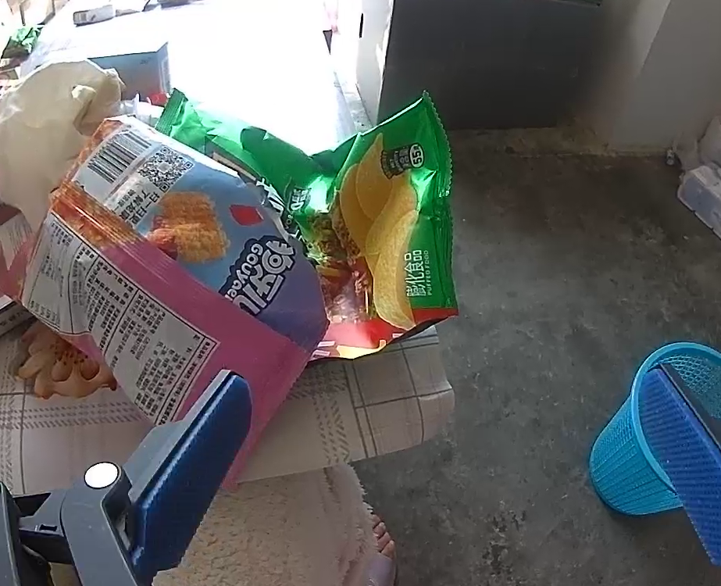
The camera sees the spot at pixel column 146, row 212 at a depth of 22 cm.
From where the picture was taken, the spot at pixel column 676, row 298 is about 90 cm away.
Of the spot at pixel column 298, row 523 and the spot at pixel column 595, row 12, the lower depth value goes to the spot at pixel column 298, row 523.
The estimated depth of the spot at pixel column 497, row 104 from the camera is 115 cm.
